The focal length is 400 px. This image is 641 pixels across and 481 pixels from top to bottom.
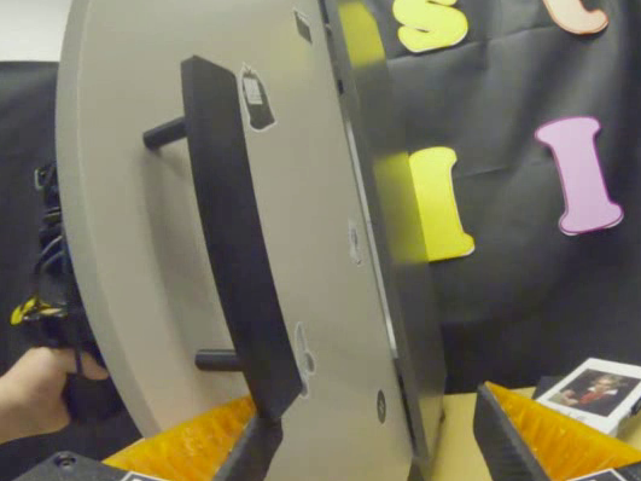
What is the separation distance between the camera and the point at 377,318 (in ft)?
1.388

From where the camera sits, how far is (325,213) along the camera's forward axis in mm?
333

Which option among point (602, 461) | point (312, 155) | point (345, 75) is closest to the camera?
point (602, 461)

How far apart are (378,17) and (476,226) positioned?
0.727 metres

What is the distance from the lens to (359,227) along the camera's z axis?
1.374 feet

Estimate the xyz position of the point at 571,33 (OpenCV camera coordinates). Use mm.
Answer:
(608, -604, 694)

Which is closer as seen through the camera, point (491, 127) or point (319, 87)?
point (319, 87)

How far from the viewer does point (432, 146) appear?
0.909 m

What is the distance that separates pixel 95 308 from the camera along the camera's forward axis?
0.403ft

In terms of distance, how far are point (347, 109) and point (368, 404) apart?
36.4cm

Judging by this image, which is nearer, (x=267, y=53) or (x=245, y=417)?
(x=245, y=417)

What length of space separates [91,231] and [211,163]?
0.168ft

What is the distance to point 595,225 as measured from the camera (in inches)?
28.67

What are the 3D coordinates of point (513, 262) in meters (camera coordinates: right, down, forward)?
(0.448, 0.059, 0.823)

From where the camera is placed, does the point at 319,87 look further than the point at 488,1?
No

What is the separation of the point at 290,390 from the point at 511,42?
1.025 metres

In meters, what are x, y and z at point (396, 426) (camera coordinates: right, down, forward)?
(0.086, 0.257, 0.417)

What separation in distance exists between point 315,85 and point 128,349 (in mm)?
334

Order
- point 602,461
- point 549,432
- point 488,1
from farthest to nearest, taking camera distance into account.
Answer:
point 488,1
point 549,432
point 602,461

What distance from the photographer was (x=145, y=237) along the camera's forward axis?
0.473 feet

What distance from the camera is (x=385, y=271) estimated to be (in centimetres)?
44.1

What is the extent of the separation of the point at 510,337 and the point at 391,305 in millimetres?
574

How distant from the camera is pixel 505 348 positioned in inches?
33.13
